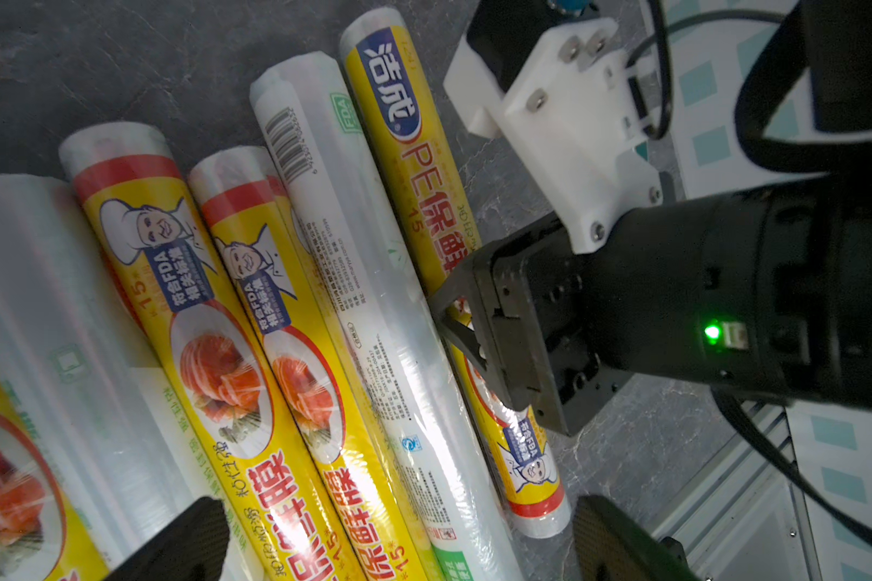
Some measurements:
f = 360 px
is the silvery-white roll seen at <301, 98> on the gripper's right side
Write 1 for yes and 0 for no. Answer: 0
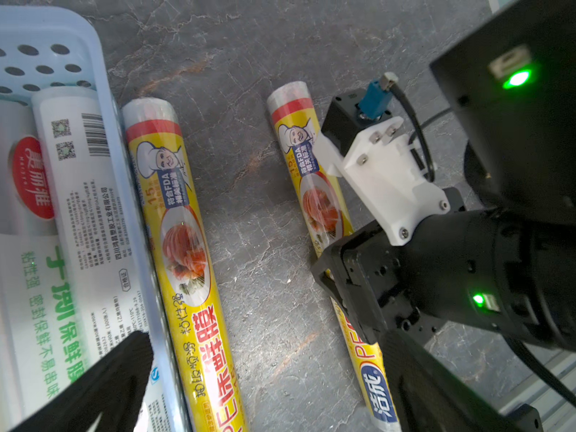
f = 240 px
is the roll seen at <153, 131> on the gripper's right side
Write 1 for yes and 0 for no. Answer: 0
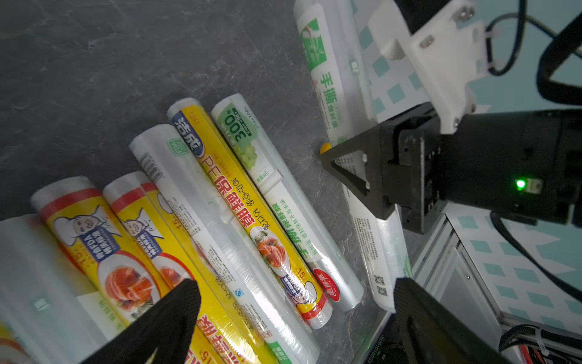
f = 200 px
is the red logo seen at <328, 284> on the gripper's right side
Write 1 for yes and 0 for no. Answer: 1
